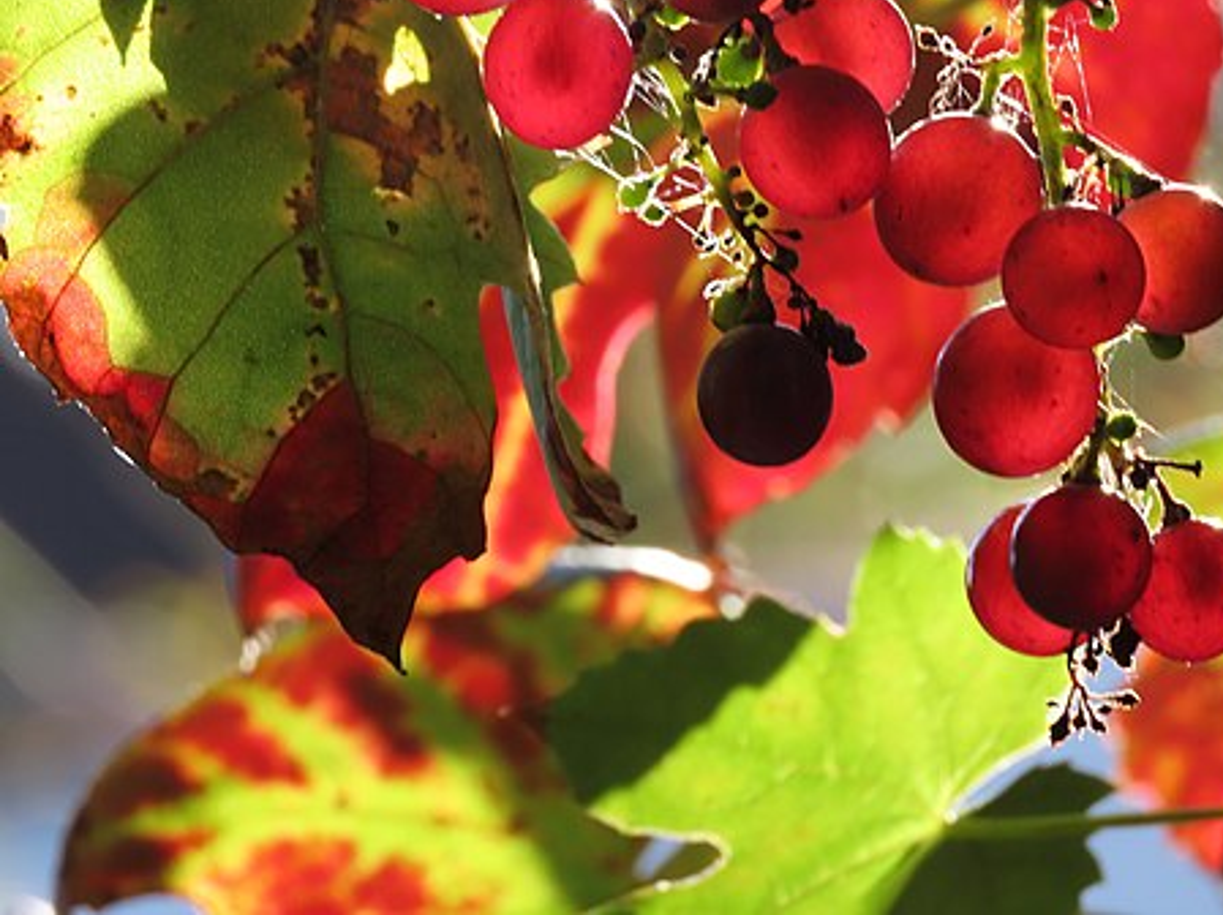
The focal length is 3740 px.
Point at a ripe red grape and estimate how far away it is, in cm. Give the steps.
Pixel: (1011, 396)
Edges: (941, 355), (1082, 439)
Size in pixels = √((1082 - 941)² + (439 - 355)²) = 164 px
Actual size ≈ 1.6 cm
Distance = focal length × actual size / size in pixels = 3740 × 1.6 / 164 = 36.5 cm
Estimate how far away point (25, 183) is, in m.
0.38
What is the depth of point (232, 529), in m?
0.38
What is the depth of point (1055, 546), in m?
0.36
